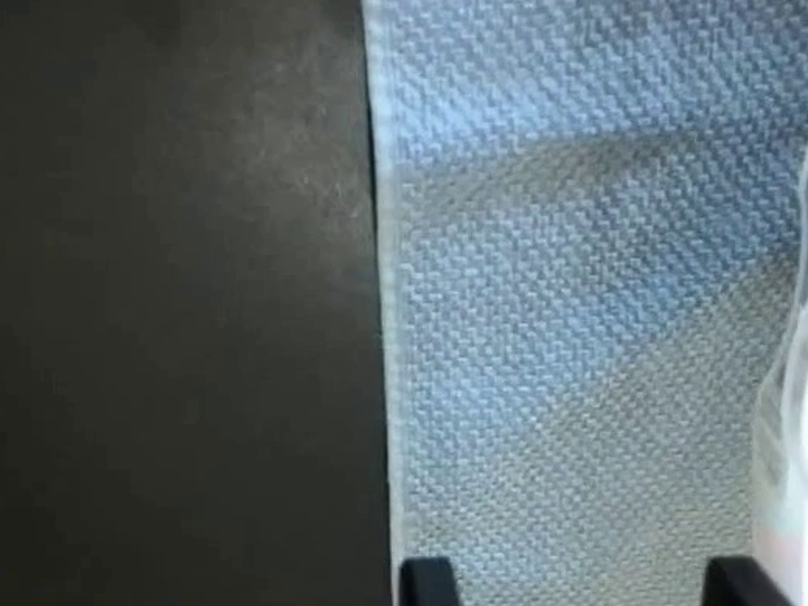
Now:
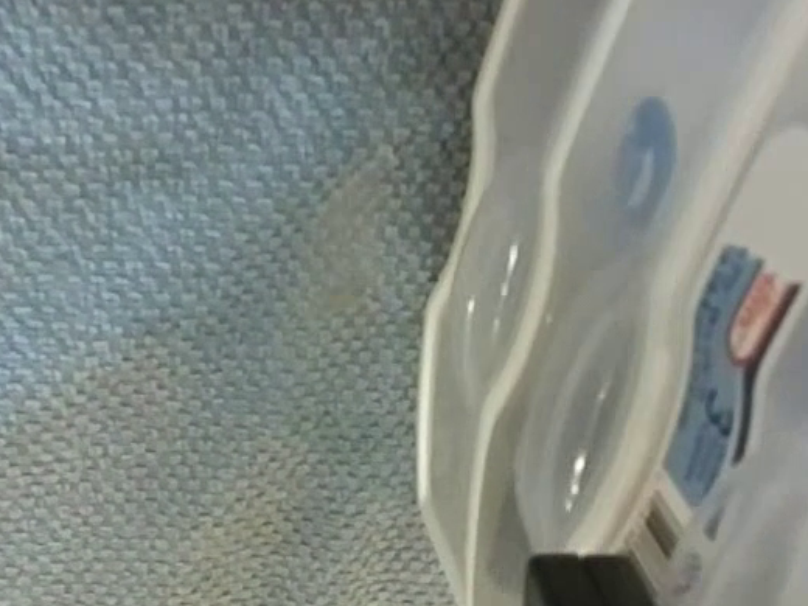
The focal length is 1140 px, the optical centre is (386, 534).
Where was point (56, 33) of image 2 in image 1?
[754, 40]
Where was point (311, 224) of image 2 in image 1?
out of view
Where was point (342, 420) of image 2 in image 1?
out of view
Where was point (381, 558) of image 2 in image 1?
out of view
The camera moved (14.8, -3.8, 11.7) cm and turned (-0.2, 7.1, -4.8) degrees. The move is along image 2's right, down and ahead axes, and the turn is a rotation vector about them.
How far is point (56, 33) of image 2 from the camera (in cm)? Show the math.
Same point in image 1: (754, 40)
Lens distortion: small
Corrected for the turn = (754, 40) rotated by (0.2, -7.1, 4.8) degrees = (642, 78)
Disparity in x = 642 - 56 = 586 px
Pixels from centre = 642 - 386 = 256 px
Depth = (focal length * move right - pixels from centre * move ahead) / disparity = (1140 * 14.8 - 256 * 11.7) / 586 = (16872 - 2995.2) / 586 = 13876.8 / 586 = 23.7 cm
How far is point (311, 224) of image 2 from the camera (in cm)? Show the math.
Same point in image 1: out of view, so can't triangulate
Depth by eye: about 26.8 cm
